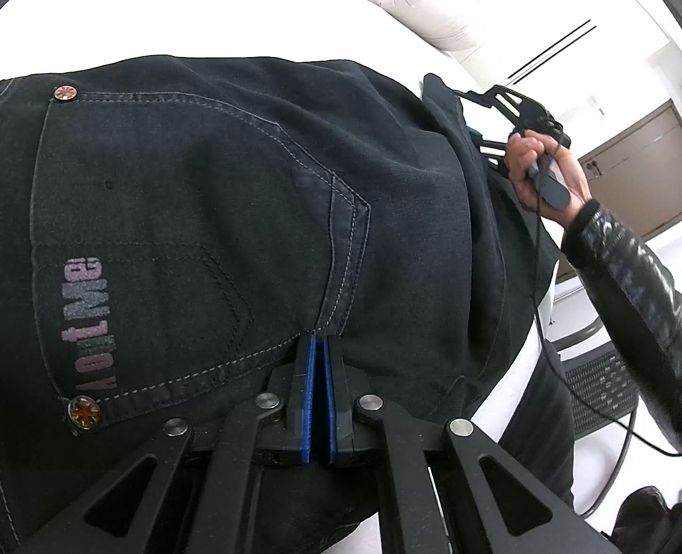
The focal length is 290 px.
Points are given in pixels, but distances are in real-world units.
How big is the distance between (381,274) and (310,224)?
0.150 feet

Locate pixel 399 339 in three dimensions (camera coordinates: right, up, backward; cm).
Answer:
(3.2, -3.3, -15.4)

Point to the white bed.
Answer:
(183, 26)

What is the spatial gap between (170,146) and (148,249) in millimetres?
45

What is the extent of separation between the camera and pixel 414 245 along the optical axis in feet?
0.529

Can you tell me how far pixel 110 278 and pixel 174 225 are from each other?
0.106 ft

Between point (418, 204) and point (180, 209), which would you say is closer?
point (180, 209)

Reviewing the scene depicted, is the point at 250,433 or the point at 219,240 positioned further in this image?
the point at 219,240

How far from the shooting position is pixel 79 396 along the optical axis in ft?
0.201

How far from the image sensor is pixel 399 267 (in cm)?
15.7

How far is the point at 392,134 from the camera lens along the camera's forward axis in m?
0.179

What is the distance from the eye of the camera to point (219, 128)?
11.2cm

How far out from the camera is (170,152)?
0.098m

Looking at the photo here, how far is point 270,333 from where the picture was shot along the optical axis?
0.379 ft

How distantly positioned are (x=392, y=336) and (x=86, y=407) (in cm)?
14.2

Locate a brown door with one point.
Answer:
(644, 164)

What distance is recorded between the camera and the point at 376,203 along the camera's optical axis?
0.157 m

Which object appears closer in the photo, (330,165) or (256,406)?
(256,406)

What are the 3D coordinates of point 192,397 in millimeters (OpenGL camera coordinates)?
(-51, -43, -88)

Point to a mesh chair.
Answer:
(601, 391)
